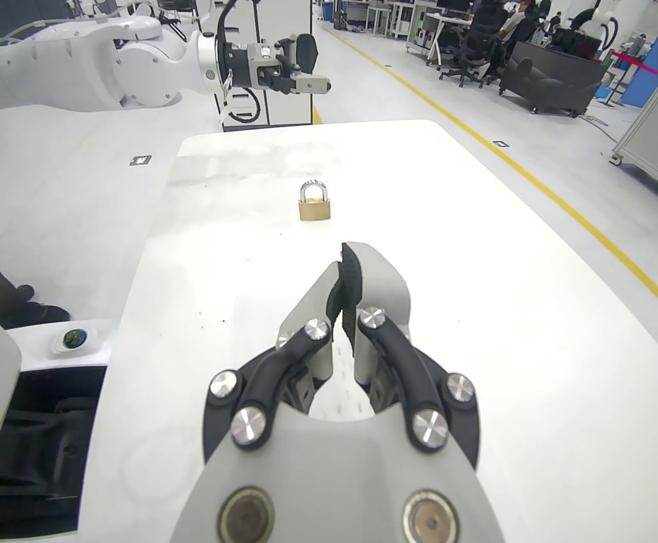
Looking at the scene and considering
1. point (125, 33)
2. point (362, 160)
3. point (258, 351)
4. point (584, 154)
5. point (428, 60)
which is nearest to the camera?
point (258, 351)

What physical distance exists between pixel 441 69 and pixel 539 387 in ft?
16.550

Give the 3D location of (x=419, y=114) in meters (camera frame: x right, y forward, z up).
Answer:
(0.915, 2.599, 1.555)

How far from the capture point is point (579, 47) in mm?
2623

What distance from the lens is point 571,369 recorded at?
23.5 cm

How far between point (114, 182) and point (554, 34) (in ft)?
16.656

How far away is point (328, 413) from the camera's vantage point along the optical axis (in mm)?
206

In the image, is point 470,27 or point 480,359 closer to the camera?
point 480,359

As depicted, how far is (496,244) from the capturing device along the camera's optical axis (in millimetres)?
350

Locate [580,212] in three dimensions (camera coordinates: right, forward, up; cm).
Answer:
(172.2, 163.9, 33.0)

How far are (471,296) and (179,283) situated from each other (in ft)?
1.160

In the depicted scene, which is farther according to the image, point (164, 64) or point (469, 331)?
point (164, 64)

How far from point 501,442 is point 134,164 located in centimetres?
256.0

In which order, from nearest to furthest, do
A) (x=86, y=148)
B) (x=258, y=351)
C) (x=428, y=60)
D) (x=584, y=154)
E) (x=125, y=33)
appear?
1. (x=258, y=351)
2. (x=125, y=33)
3. (x=86, y=148)
4. (x=584, y=154)
5. (x=428, y=60)

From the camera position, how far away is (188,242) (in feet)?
1.111

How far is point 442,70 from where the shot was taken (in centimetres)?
386.7

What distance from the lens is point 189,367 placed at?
9.08 inches

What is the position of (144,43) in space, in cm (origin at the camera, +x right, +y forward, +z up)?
(-23.8, 27.4, 27.0)

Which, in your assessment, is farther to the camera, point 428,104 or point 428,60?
point 428,60

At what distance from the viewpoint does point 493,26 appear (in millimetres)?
3049

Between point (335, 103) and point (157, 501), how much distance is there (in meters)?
3.214

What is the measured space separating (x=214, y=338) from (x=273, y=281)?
8.9cm

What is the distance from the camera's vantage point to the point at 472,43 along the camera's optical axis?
10.702 ft
